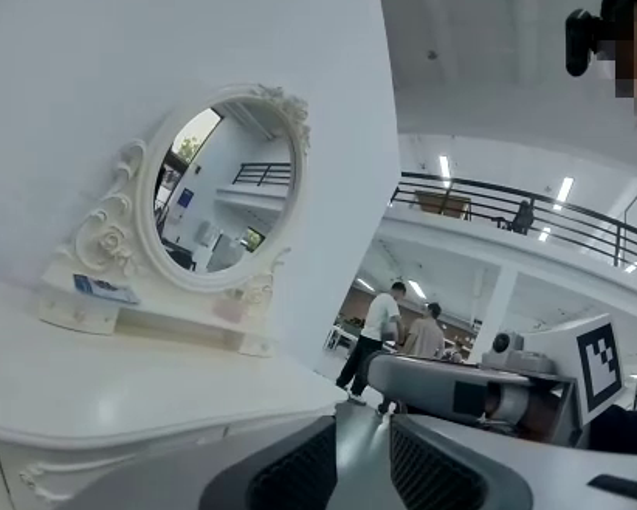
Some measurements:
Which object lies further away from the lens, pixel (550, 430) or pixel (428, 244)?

pixel (428, 244)

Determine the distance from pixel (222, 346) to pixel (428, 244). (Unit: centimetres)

approx. 298.8 cm

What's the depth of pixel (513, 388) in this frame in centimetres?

approx. 9.3 cm

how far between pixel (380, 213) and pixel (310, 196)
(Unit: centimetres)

approx. 65.8 cm

